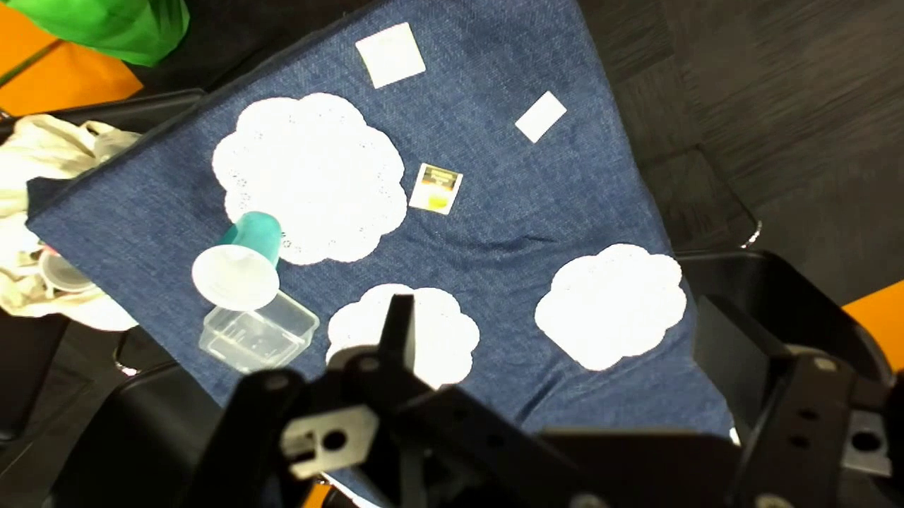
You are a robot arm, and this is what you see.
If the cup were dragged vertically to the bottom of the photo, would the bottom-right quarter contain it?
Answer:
no
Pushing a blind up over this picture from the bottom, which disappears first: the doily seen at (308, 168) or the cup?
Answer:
the cup
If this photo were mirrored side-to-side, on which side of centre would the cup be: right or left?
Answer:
right
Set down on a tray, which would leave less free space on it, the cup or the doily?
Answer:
the doily
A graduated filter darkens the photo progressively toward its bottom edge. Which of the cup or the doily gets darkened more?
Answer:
the cup
